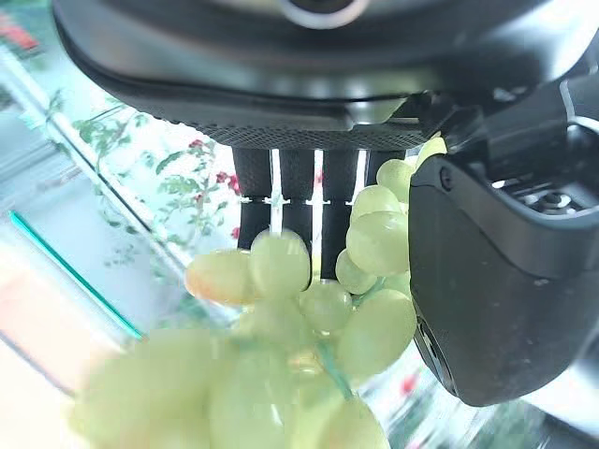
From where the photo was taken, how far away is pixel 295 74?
0.05m

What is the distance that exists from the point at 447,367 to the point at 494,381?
0.01 metres

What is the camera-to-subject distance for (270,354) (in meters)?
0.08

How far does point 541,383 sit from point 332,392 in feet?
0.17

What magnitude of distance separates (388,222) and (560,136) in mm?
44

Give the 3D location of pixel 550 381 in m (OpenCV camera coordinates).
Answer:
(0.057, 0.036, 0.070)

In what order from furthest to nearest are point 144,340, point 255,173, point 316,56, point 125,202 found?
point 125,202
point 255,173
point 144,340
point 316,56

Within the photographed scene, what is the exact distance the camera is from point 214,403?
0.07m

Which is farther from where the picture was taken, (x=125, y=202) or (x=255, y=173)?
(x=125, y=202)

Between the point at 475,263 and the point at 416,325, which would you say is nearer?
the point at 475,263

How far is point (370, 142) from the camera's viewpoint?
86 mm

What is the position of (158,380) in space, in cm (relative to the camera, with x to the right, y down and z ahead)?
(-3.6, 3.3, 6.5)

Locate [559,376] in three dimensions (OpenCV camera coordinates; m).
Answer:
(0.058, 0.034, 0.069)

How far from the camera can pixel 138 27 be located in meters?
0.05

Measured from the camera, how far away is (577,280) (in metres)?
0.05

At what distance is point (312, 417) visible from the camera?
0.08 meters

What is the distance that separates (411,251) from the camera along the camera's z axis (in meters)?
0.08

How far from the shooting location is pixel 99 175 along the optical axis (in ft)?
2.06

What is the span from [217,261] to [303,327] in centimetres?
3.4

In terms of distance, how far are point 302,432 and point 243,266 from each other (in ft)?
0.16

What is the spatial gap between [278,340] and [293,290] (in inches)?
0.61

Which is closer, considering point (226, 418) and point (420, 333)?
point (226, 418)

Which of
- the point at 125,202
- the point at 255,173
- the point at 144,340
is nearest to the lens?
the point at 144,340
